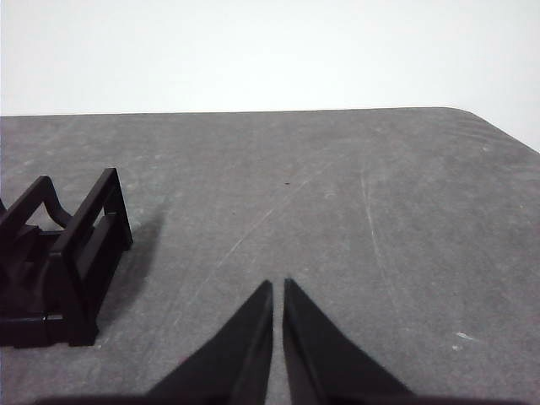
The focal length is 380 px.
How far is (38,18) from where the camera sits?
0.61 meters

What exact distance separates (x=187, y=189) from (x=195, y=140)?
0.515ft

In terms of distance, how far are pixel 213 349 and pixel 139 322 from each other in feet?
0.73

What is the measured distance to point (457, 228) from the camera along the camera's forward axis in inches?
15.23

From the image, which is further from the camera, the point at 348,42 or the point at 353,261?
the point at 348,42

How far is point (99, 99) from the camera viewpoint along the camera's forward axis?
68.2cm

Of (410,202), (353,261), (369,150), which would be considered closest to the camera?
(353,261)

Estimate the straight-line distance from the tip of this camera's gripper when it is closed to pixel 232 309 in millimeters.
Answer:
178

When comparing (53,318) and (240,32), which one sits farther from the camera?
(240,32)

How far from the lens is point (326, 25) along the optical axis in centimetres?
64.7

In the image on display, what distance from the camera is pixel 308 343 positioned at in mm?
82

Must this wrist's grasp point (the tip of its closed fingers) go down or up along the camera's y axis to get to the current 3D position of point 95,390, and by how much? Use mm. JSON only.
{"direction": "down", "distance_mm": 85}

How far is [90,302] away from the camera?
0.27 metres

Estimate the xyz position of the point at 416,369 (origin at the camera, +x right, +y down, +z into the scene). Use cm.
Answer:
(9.0, 10.9, 24.7)

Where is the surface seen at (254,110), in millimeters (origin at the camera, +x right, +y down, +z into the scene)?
(-42, -170, 713)

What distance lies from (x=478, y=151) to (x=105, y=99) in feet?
2.05

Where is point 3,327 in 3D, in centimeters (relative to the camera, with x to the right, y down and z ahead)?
(-17.9, 8.3, 24.9)

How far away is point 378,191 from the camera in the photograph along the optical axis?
451mm

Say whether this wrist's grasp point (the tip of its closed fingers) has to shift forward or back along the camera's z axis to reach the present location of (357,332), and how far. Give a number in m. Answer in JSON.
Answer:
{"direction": "forward", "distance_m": 0.149}

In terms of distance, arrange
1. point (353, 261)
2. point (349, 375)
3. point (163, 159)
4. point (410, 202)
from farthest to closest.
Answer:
1. point (163, 159)
2. point (410, 202)
3. point (353, 261)
4. point (349, 375)

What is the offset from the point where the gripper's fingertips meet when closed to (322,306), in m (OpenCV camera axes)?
(0.034, 0.051, 0.169)

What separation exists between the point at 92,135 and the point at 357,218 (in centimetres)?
44.1

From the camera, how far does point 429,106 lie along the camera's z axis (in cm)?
74.3

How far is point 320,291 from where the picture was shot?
307 millimetres

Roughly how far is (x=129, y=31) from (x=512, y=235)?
62.3cm

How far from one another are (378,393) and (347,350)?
0.01 meters

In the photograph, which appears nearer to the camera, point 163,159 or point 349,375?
point 349,375
